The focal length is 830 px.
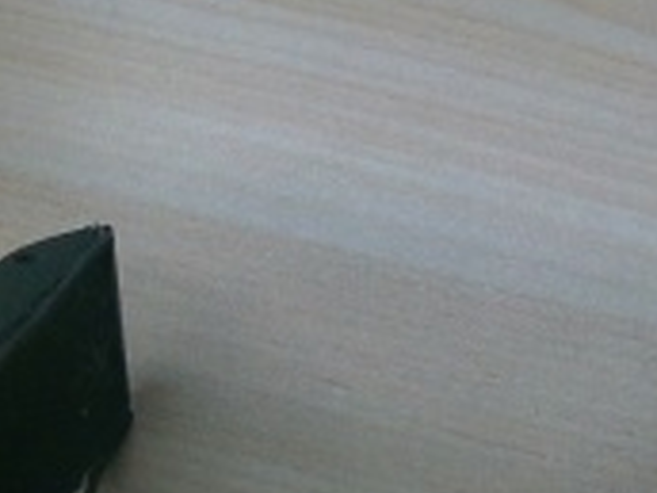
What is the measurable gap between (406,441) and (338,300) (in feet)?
0.068

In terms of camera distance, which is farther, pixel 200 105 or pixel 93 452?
pixel 200 105

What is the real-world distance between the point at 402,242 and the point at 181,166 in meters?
0.034

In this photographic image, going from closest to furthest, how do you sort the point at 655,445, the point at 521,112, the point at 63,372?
the point at 63,372
the point at 655,445
the point at 521,112

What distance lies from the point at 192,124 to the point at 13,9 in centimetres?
3.9

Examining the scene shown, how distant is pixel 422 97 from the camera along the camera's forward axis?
0.125 metres

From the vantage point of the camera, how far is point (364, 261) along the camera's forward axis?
4.48 inches

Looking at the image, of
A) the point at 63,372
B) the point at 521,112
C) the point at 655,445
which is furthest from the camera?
the point at 521,112

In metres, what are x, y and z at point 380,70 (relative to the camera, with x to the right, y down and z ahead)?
(0.008, -0.027, 0.128)

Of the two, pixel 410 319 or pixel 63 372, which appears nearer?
pixel 63 372

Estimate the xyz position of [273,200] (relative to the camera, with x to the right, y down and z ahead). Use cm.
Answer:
(-0.8, -0.7, 11.9)

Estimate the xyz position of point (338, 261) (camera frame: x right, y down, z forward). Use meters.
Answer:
(0.001, 0.002, 0.114)

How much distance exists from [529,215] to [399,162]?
0.020 m

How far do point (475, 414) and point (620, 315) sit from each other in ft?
0.079

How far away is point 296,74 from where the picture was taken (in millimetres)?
128

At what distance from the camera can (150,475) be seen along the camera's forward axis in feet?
0.337

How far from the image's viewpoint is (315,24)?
0.133 m

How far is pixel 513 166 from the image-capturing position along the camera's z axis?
0.119 meters

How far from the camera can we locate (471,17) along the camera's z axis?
0.132 meters

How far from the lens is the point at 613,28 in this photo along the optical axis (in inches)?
5.08

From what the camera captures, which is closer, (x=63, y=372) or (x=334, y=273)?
(x=63, y=372)

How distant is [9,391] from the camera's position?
67 mm
